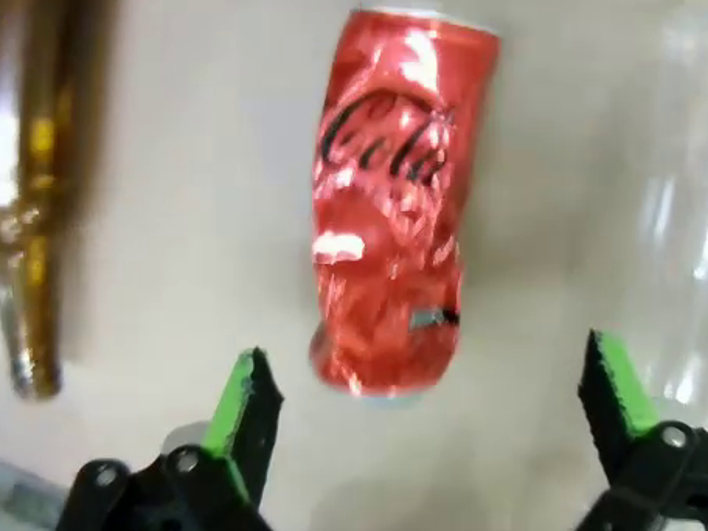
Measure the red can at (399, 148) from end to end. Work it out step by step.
Physical size ≈ 12.0 cm
Edges: (365, 393), (419, 9)
Apparent size = √((419 - 365)² + (393 - 9)²) = 388 px
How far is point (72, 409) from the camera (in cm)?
24.8
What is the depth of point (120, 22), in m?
0.20
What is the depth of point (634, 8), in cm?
19.5
